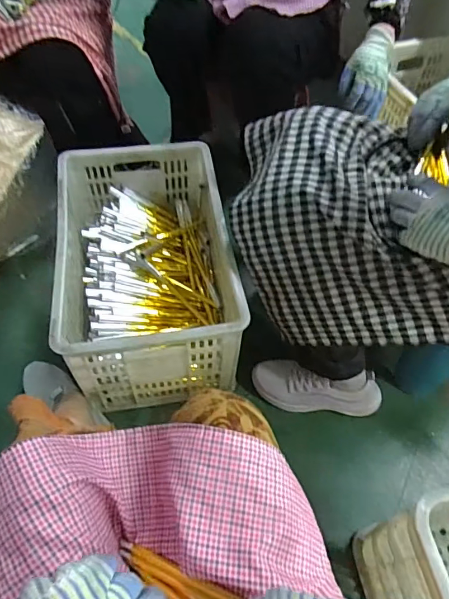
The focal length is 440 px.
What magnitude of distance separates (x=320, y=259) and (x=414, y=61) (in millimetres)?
817

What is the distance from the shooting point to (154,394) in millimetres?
840

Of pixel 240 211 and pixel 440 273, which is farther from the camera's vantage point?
pixel 240 211

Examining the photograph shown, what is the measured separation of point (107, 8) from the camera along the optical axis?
3.554 ft

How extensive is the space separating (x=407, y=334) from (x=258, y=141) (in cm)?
40.9

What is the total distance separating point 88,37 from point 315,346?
823 millimetres

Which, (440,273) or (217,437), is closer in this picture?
(217,437)

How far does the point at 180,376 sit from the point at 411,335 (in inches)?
15.65

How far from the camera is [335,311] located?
2.346ft

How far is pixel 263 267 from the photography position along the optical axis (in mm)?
734

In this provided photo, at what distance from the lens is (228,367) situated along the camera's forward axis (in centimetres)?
81.2

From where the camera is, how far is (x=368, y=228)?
62.5cm

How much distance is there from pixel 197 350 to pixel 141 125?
3.638 ft

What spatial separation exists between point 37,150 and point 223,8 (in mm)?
479

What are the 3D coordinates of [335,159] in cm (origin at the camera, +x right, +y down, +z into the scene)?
(16.5, -20.7, 66.1)

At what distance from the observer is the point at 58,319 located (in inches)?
26.65

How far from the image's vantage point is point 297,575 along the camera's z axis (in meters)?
0.395

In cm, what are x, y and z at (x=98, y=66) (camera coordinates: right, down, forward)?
(-28.4, -52.4, 99.9)

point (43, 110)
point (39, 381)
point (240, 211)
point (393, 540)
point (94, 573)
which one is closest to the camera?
point (94, 573)

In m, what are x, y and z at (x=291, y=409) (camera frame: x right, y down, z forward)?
(0.129, 0.213, 0.852)

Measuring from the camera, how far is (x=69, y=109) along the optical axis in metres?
1.065

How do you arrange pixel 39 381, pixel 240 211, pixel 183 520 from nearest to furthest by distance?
pixel 183 520 < pixel 240 211 < pixel 39 381
